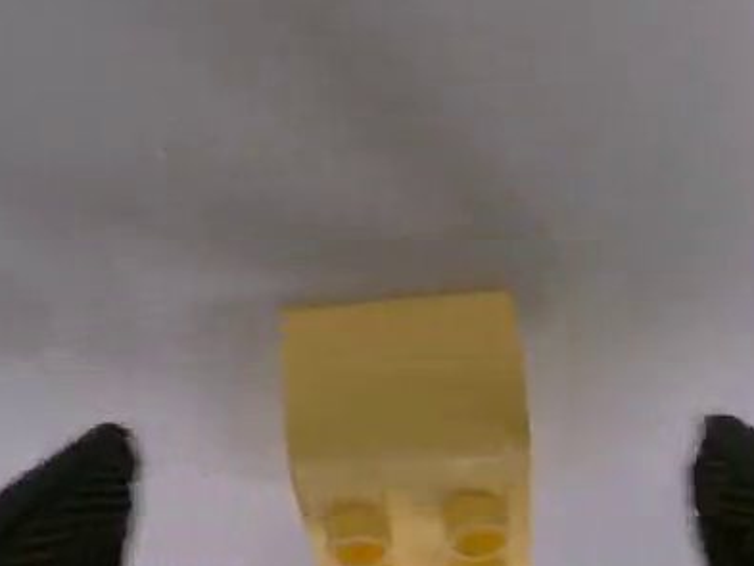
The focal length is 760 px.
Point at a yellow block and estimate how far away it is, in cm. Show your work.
Pixel: (405, 392)
Opposite edges: (290, 469), (531, 449)
Size in the image = √((531 - 290)² + (469 - 449)²) = 242 px
Physical size ≈ 3.0 cm
Distance = focal length × physical size / size in the image = 760 × 3.0 / 242 = 9.4 cm
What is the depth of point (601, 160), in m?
0.093
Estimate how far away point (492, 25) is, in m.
0.082
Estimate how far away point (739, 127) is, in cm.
9.2
